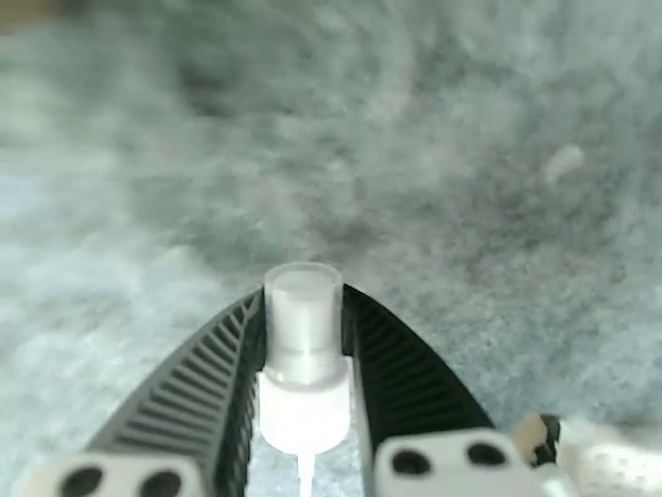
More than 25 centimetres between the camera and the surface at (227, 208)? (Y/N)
N
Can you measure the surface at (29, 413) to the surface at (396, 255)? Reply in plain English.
13.3 centimetres
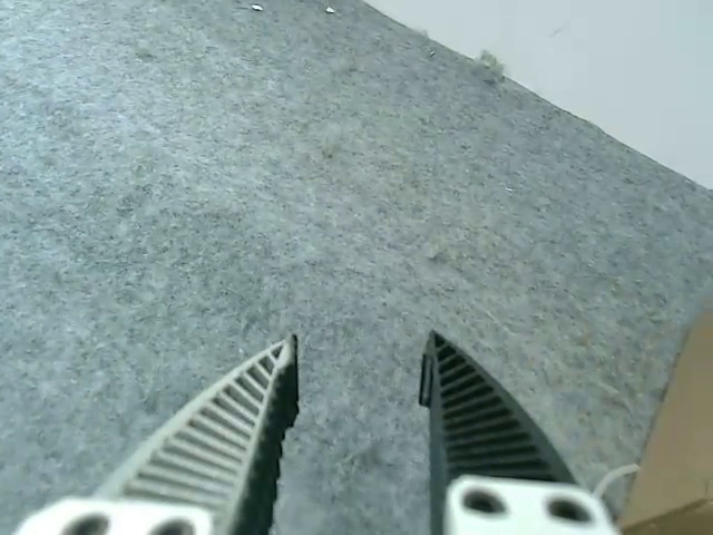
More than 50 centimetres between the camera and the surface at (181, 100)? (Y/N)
N
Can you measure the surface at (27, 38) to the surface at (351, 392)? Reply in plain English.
28.0 centimetres
